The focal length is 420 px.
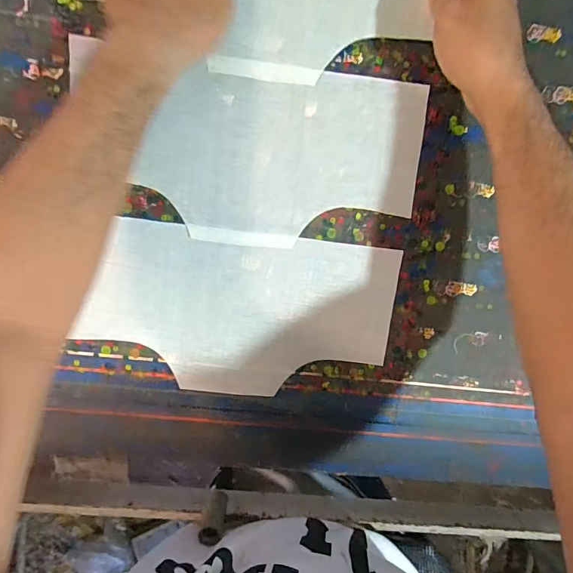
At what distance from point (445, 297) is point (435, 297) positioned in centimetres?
1.1

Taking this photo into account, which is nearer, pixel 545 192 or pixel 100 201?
pixel 545 192

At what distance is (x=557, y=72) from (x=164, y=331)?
46.0 cm

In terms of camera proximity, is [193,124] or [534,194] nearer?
[534,194]

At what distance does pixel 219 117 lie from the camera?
16.13 inches

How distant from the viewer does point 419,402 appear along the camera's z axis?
1.460ft

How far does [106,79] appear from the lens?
1.063ft

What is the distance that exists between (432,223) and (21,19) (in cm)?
41.2

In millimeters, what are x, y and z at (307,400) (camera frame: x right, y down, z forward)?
(23, 121, 440)

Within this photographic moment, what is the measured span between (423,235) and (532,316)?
0.515 ft

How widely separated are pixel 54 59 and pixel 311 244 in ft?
0.920

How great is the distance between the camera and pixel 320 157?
415 mm

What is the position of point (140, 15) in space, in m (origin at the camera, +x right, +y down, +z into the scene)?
(-0.107, -0.200, 0.338)

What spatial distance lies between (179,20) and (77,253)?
19.9 cm

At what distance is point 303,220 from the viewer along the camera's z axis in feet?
1.379

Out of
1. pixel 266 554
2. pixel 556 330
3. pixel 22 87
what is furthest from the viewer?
pixel 22 87

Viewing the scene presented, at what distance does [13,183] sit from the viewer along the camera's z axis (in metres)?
0.290

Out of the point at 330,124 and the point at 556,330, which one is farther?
the point at 330,124

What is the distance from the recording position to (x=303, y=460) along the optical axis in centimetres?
45.1

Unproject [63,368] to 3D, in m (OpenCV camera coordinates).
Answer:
(-0.216, 0.081, 0.418)

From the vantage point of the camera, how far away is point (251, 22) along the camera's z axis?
1.319ft

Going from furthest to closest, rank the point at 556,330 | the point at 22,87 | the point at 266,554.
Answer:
the point at 22,87 > the point at 266,554 > the point at 556,330

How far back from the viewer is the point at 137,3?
0.339m
